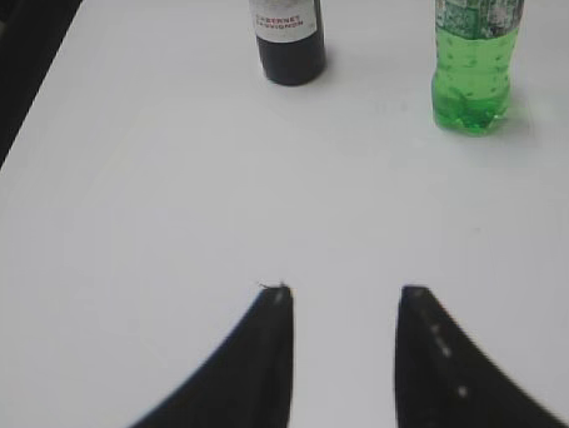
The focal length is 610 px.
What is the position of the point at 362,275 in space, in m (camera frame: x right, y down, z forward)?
(0.052, 0.042, 0.413)

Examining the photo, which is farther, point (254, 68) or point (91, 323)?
point (254, 68)

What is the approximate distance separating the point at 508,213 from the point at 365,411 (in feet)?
0.578

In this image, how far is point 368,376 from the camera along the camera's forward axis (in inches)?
14.53

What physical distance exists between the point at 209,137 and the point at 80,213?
0.117 metres

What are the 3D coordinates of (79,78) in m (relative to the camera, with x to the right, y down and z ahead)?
(-0.191, -0.128, 0.588)

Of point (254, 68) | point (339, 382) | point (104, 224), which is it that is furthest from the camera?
point (254, 68)

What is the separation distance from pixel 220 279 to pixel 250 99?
0.617 ft

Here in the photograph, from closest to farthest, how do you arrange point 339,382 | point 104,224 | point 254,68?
point 339,382
point 104,224
point 254,68

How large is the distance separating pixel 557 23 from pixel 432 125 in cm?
19.3

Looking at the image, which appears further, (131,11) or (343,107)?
(131,11)

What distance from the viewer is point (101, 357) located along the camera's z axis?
1.309ft

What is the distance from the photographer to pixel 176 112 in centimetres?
54.2

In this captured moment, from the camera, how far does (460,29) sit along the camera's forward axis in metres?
0.404

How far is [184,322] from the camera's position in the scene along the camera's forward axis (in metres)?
0.407

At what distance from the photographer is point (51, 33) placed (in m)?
0.684

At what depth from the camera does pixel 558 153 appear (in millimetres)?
462

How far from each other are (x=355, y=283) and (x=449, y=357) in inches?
12.66

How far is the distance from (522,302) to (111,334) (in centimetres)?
26.1

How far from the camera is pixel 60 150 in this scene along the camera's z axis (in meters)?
0.526

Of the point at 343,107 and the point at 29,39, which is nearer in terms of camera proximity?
the point at 343,107

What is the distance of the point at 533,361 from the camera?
14.24 inches

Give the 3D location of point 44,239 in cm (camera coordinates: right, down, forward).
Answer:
(-17.3, 1.8, 46.6)
